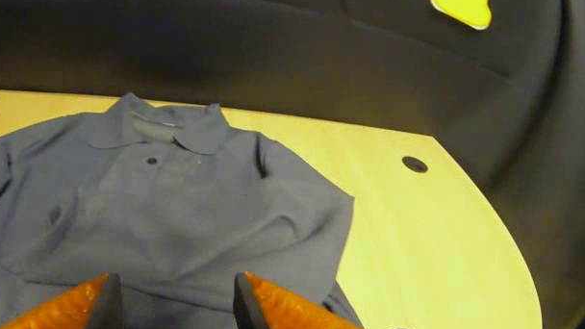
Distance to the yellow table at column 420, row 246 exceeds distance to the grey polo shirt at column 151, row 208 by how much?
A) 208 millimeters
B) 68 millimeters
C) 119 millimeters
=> B
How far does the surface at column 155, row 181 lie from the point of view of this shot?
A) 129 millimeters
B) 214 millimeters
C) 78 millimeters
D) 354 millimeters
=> D
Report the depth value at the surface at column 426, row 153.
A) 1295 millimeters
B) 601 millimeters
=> B
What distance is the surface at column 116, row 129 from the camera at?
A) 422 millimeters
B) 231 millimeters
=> A
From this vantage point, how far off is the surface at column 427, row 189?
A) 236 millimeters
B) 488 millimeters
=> B
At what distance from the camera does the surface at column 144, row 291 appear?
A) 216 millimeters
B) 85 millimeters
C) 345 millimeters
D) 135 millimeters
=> A
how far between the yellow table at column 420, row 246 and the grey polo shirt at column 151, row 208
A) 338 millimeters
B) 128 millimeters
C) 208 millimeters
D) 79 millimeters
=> A
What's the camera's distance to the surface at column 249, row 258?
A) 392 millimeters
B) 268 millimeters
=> B
